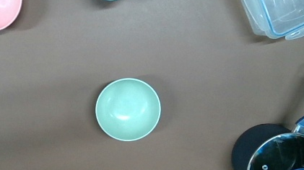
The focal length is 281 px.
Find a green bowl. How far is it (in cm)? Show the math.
Pixel: (128, 109)
Edges: (95, 109), (160, 109)
Size in pixels = 160 - 95 = 65 px
Real size ≈ 13.9 cm
Depth = focal length · real size / size in pixels = 281 · 13.9 / 65 = 60.1 cm
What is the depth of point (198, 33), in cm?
59.6
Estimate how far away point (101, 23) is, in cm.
59.1
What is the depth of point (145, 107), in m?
0.624
